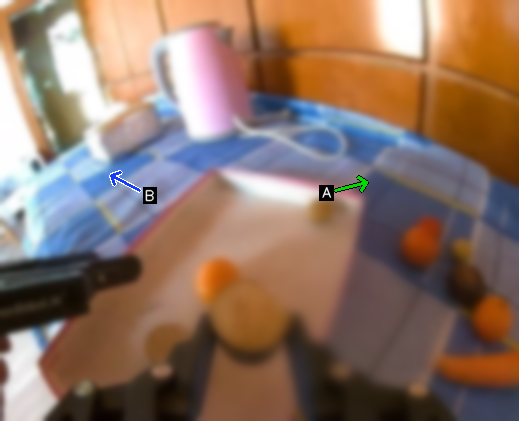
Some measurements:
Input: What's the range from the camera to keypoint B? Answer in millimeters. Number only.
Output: 478
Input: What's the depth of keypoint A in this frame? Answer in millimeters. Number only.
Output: 332
